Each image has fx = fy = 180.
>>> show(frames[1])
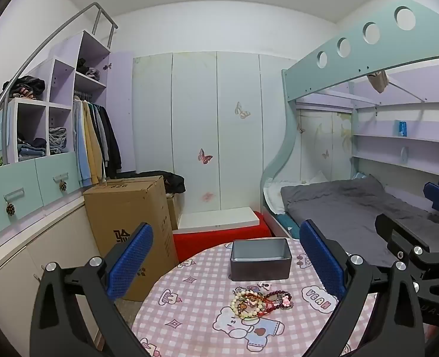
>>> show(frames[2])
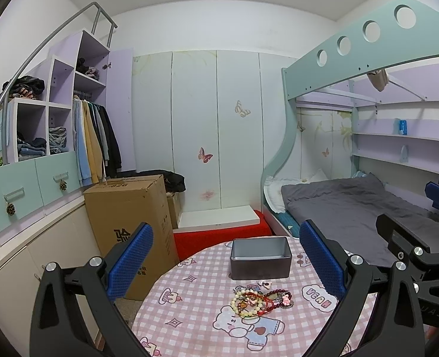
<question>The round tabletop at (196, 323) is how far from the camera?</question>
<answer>0.27 m.</answer>
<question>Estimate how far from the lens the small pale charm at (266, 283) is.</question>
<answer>0.36 m.</answer>
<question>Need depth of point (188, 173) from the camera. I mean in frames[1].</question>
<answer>1.56 m.</answer>
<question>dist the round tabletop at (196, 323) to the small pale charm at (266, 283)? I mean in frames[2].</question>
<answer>0.18 m.</answer>
